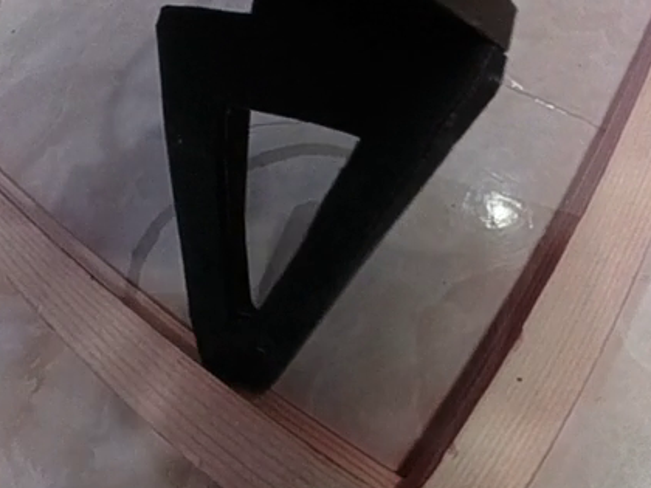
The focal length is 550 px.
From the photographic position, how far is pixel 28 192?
0.551 feet

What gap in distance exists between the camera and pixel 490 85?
0.288 ft

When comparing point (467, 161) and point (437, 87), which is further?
point (467, 161)

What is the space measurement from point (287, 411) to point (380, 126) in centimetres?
6.4

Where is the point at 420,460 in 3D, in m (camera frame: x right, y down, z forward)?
(0.019, 0.044, 0.104)

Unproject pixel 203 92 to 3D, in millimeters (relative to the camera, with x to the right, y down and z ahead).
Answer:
(-23, -29, 99)

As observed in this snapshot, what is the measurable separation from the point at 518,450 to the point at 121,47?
7.62 inches

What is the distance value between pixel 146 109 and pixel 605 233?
0.472ft

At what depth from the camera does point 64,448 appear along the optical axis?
0.121 metres

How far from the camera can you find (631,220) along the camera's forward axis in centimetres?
11.8

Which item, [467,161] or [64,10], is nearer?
[467,161]

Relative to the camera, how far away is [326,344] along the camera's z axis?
121 millimetres

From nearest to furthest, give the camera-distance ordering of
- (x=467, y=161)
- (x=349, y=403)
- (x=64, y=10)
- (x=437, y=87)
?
1. (x=437, y=87)
2. (x=349, y=403)
3. (x=467, y=161)
4. (x=64, y=10)

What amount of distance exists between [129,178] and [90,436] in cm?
7.7

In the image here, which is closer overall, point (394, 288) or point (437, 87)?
point (437, 87)

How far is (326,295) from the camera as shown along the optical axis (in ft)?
0.321

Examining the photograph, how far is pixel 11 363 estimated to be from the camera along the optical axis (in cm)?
13.7

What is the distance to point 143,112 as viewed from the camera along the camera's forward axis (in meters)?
0.173

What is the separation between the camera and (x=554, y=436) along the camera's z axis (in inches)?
3.85

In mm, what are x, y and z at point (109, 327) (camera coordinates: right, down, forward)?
(-51, 19, 121)

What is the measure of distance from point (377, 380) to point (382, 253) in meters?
0.031

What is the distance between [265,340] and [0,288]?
10.3 cm

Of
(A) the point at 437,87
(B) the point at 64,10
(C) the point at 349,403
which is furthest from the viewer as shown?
(B) the point at 64,10
